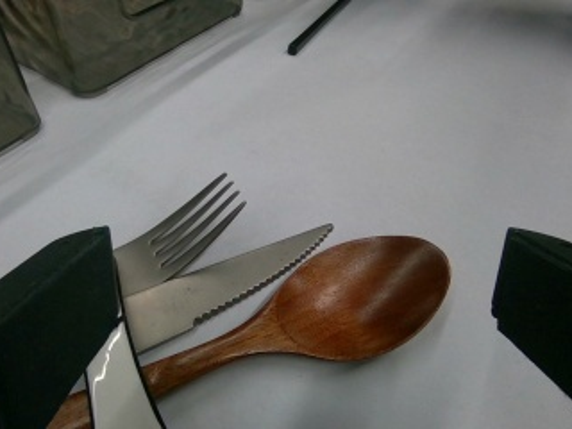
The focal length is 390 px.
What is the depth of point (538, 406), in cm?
12.8
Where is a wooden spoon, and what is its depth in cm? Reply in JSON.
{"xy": [356, 295], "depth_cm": 13.6}
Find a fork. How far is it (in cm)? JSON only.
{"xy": [179, 238], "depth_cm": 15.5}
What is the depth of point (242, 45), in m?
0.26
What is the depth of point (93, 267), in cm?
7.3
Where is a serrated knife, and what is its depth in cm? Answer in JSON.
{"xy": [233, 288], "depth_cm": 14.2}
